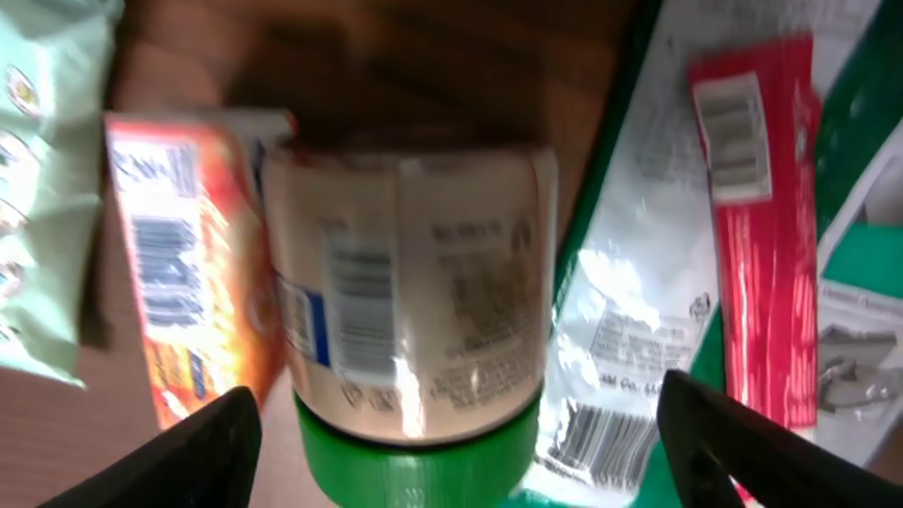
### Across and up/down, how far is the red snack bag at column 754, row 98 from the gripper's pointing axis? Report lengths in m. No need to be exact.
0.08 m to the right, then 0.06 m up.

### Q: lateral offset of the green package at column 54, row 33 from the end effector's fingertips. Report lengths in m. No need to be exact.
0.09 m to the left.

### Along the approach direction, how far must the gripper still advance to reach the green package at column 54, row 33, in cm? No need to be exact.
Approx. 4 cm.

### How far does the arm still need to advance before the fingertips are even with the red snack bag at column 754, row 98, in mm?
Approx. 55 mm.

